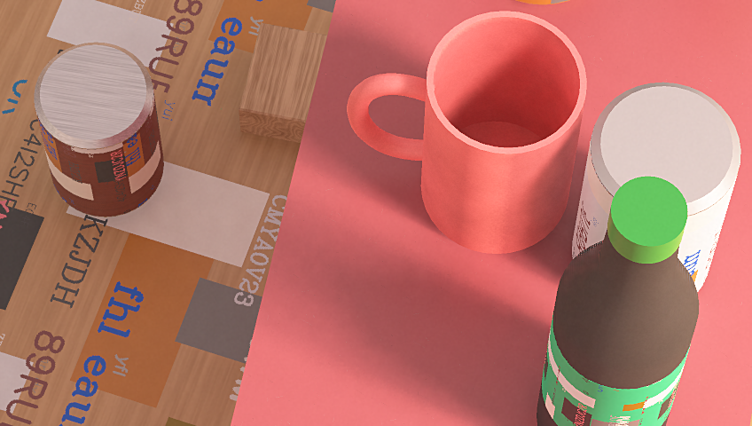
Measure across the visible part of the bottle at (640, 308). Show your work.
Physical span ≈ 5.9 cm
Edge pixels: (557, 294), (697, 318)
Span in pixels = √((697 - 557)² + (318 - 294)²) = 142 px
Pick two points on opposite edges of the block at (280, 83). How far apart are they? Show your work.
Physical span ≈ 7.3 cm
Edge pixels: (267, 136), (294, 28)
Span in pixels = √((294 - 267)² + (136 - 28)²) = 111 px
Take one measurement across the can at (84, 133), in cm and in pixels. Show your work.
Physical span ≈ 7.3 cm
Edge pixels: (43, 143), (157, 116)
Span in pixels = √((157 - 43)² + (143 - 116)²) = 117 px
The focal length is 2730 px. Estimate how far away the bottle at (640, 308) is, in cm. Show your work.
Depth = focal length · physical span / span in pixels = 2730 · 5.9 / 142 = 113.4 cm
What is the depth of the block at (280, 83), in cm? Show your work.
Depth = focal length · physical span / span in pixels = 2730 · 7.3 / 111 = 179.5 cm
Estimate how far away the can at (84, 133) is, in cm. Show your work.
Depth = focal length · physical span / span in pixels = 2730 · 7.3 / 117 = 170.3 cm
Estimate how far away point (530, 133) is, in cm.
133.0
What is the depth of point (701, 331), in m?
1.293
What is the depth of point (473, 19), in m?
1.236
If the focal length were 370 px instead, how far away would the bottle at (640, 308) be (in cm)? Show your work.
Depth = focal length · physical span / span in pixels = 370 · 5.9 / 142 = 15.4 cm
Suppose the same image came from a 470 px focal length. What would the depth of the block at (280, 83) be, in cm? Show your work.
Depth = focal length · physical span / span in pixels = 470 · 7.3 / 111 = 30.9 cm
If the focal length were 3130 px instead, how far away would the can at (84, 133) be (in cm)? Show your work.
Depth = focal length · physical span / span in pixels = 3130 · 7.3 / 117 = 195.3 cm
